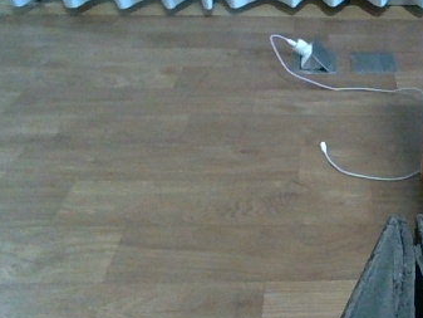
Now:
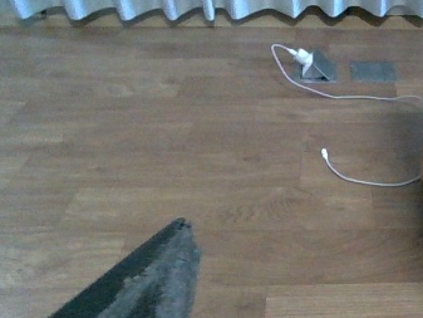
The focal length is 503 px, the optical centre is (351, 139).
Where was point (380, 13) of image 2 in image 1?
[381, 3]
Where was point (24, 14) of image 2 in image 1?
[19, 2]
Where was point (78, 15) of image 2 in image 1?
[74, 3]
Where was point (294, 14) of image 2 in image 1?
[293, 3]
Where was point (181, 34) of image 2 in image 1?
[178, 23]
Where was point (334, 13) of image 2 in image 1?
[334, 2]
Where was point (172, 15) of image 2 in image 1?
[170, 4]
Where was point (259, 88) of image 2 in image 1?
[257, 79]
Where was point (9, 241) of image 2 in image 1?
[4, 235]
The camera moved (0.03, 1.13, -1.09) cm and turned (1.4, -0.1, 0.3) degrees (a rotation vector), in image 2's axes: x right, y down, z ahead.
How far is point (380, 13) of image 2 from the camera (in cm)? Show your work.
In image 1: (381, 3)
Lens distortion: small
Corrected for the turn = (381, 3) rotated by (-1.4, 0.1, -0.3) degrees = (381, 16)
Disparity in y = 16 - 13 = 3 px, too small to triangulate
Depth by eye ≈ 160.6 cm
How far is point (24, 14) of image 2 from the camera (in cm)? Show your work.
In image 1: (19, 2)
Lens distortion: too large to triangulate
Depth by eye ≈ 152.2 cm
